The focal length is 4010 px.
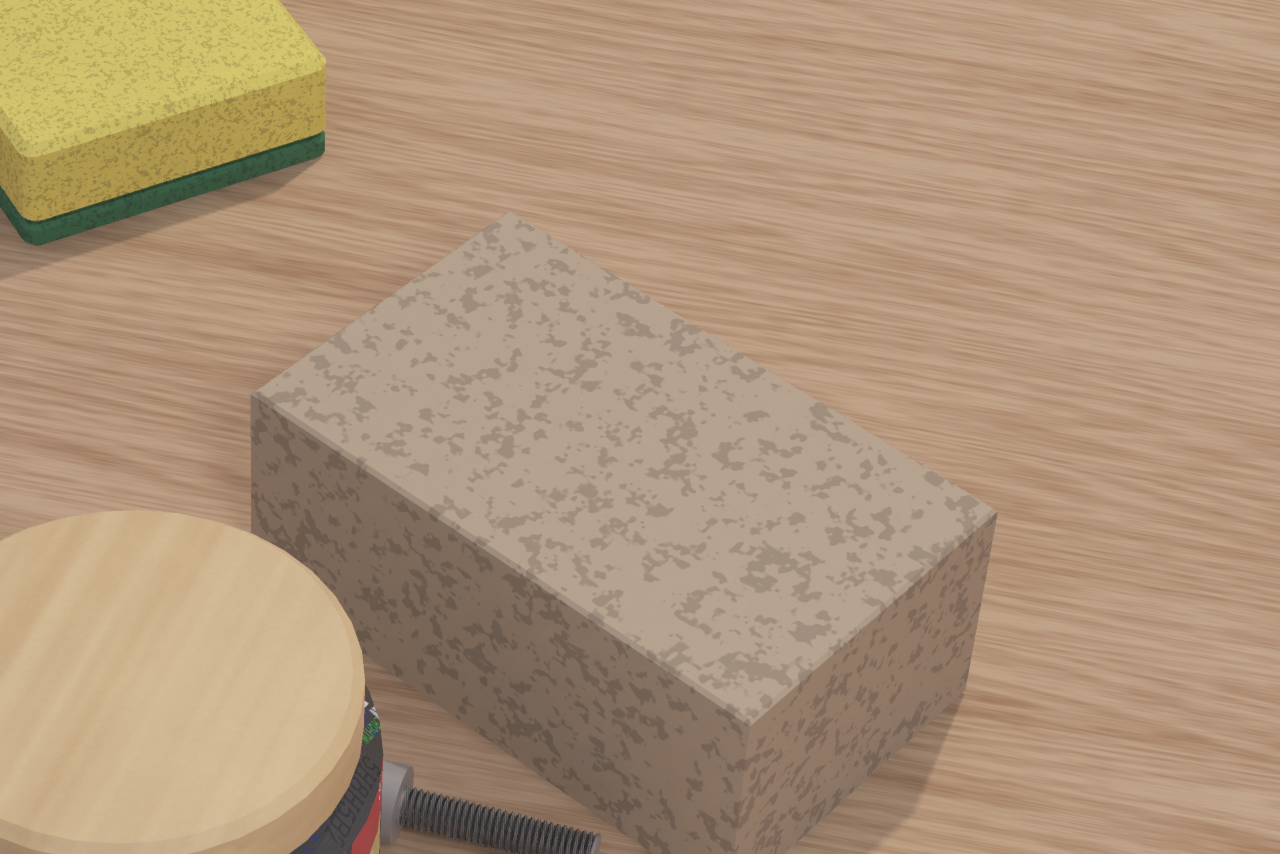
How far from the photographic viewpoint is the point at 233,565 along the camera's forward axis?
67.7 cm

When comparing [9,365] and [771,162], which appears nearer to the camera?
[9,365]

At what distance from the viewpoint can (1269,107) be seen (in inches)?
36.87

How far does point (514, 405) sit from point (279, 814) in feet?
0.493

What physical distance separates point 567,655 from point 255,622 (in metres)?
0.092

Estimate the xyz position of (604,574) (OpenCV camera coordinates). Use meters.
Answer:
(-0.007, 0.027, 0.741)

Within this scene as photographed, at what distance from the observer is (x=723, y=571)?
0.744m

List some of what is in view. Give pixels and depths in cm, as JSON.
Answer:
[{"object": "box", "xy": [621, 545], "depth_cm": 74.7}]

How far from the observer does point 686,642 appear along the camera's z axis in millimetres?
730

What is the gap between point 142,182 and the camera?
876mm

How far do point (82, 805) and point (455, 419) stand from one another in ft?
0.505

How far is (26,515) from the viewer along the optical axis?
0.815m

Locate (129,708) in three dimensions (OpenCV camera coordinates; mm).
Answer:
(-83, 46, 653)

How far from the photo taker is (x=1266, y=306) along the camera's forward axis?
886 mm

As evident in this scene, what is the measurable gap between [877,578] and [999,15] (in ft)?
0.815

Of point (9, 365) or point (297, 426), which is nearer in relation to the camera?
point (297, 426)

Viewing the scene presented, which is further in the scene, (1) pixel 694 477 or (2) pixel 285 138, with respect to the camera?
(2) pixel 285 138

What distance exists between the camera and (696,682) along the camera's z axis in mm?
723
